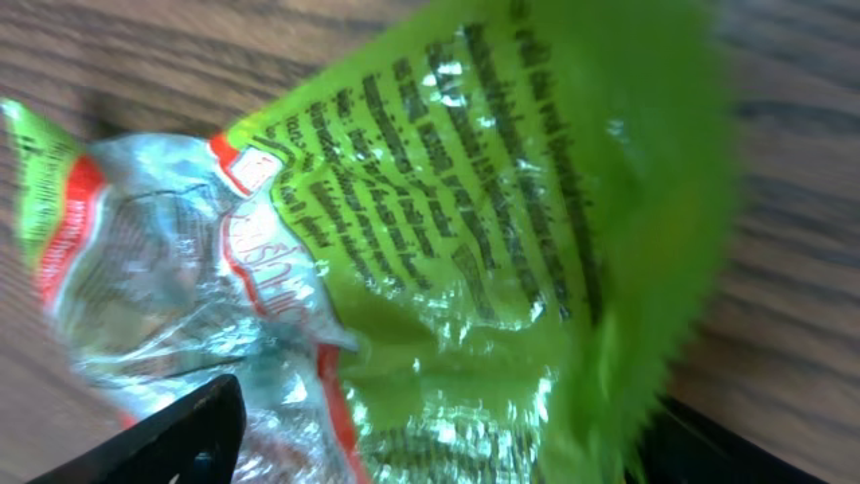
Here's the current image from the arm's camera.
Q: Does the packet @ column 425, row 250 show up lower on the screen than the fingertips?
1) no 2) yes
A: 1
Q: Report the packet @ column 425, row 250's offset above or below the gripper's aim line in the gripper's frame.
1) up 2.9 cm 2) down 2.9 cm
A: 1
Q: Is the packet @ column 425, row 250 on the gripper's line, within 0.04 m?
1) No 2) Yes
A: 2
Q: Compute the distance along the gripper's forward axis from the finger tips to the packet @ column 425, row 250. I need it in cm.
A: 1.4 cm
